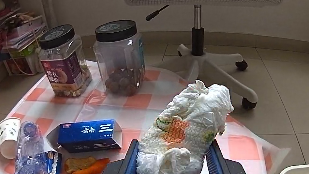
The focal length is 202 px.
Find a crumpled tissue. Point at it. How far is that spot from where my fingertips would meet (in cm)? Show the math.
Where the fingertips would meet: at (177, 151), depth: about 12.9 cm
Crumpled tissue: at (185, 141), depth: about 10.5 cm
Forward = object depth - fingertip depth = 10.5 - 12.9 = -2.4 cm
Right of the fingertips: about 0.4 cm
Down from the fingertips: about -1.3 cm
Straight-line distance = sqrt(forward^2 + right^2 + down^2) = sqrt((-2.4)^2 + 0.4^2 + (-1.3)^2) = 2.8 cm
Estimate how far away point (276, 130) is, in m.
0.704
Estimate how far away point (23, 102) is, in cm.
46.7
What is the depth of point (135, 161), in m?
0.100
